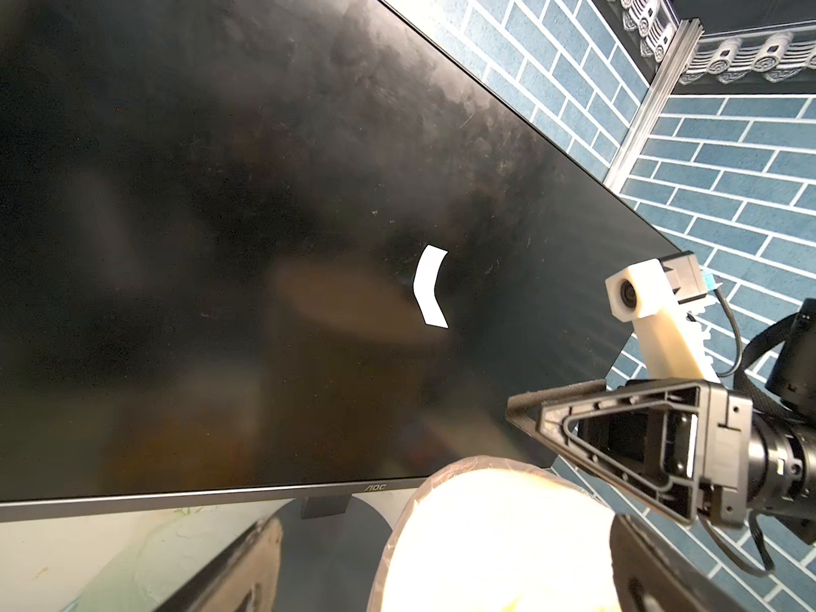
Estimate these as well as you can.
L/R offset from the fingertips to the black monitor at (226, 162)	0.122 m left
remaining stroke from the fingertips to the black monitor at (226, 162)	0.148 m
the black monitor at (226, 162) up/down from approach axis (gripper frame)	0.078 m up
